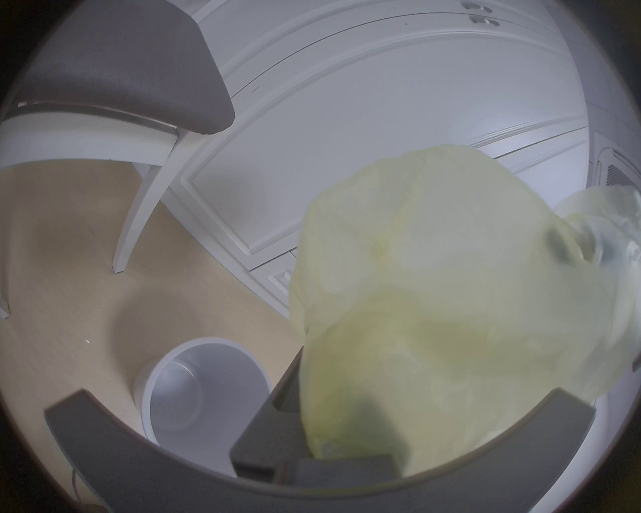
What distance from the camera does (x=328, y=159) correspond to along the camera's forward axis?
0.353 metres

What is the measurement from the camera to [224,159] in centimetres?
34.7

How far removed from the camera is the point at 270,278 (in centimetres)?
59.7

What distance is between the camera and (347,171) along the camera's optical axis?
1.212 ft

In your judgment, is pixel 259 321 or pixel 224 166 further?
pixel 259 321

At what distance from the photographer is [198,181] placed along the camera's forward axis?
37.5cm

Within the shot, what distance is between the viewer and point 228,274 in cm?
58.5

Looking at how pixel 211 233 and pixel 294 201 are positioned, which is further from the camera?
pixel 211 233

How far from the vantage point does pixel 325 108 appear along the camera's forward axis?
0.283 m

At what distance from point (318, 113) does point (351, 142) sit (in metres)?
0.092

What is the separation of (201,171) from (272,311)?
0.583 m

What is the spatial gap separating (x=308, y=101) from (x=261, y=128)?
11.4cm

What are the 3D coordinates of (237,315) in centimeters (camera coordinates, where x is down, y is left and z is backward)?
(20.2, 28.4, -54.9)

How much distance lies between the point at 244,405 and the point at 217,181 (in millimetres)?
520

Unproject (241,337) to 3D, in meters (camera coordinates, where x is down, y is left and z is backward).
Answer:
(0.270, 0.262, -0.521)

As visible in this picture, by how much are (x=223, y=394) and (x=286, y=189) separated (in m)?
0.505

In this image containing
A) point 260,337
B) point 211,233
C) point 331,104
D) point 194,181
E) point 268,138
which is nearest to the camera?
point 331,104

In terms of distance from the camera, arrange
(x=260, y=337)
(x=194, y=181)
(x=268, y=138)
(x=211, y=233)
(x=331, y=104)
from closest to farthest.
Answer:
1. (x=331, y=104)
2. (x=268, y=138)
3. (x=194, y=181)
4. (x=211, y=233)
5. (x=260, y=337)

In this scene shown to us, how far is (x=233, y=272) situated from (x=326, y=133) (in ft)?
1.753

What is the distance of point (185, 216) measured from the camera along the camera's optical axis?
44.4 cm

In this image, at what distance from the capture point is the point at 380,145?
328mm

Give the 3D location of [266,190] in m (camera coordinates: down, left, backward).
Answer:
(-0.164, 0.131, -0.400)

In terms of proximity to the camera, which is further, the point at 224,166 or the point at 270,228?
the point at 270,228
